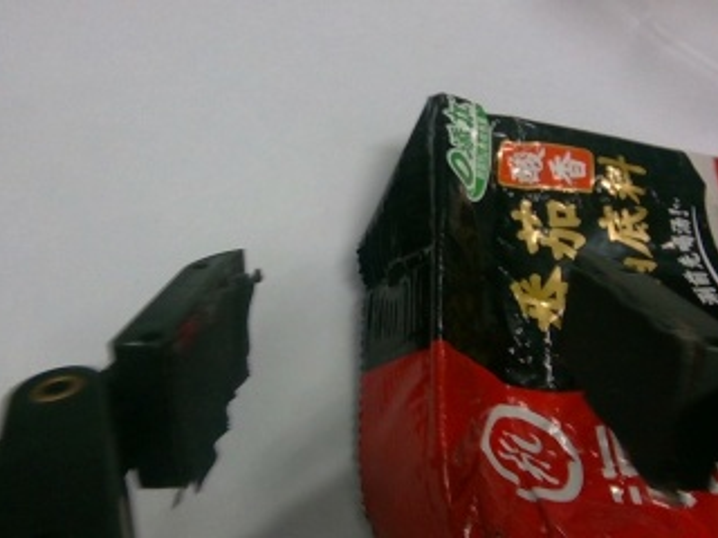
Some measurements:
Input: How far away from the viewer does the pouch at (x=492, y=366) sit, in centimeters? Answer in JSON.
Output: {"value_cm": 13}
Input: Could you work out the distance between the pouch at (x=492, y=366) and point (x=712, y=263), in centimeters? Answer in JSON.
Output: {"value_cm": 8}
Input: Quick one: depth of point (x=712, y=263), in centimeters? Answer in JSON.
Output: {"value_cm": 15}
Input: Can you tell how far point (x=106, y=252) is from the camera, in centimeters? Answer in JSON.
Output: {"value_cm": 16}
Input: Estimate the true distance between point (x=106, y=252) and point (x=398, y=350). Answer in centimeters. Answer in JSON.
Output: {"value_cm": 10}
